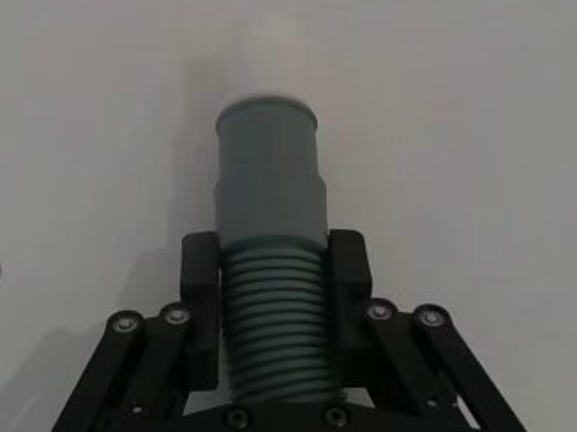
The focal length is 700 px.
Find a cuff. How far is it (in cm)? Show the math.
Pixel: (267, 170)
Opposite edges: (219, 171), (318, 171)
Apparent size = 318 − 219 = 99 px
Actual size ≈ 2.5 cm
Depth = focal length × actual size ÷ apparent size = 700 × 2.5 ÷ 99 = 17.7 cm
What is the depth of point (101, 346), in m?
0.15
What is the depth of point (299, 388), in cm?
15.0
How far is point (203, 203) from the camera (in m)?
0.21
